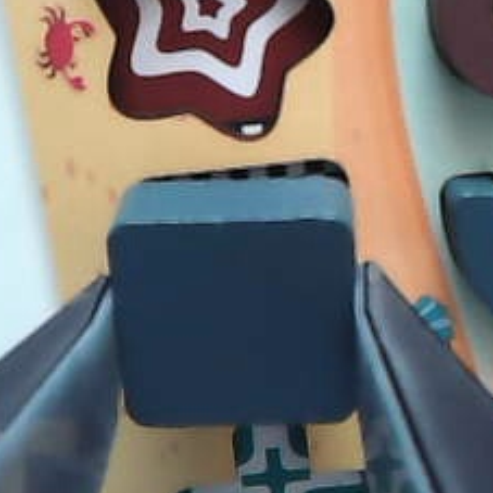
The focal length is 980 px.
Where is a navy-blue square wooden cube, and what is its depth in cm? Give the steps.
Position in the image: (231, 270)
Edges: (229, 178), (237, 423)
Size in the image = √((237 - 229)² + (423 - 178)²) = 245 px
True size ≈ 2.9 cm
Depth = focal length · true size / size in the image = 980 · 2.9 / 245 = 11.6 cm
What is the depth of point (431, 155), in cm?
15.2
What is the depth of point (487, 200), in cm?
14.7
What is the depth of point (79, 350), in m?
0.097
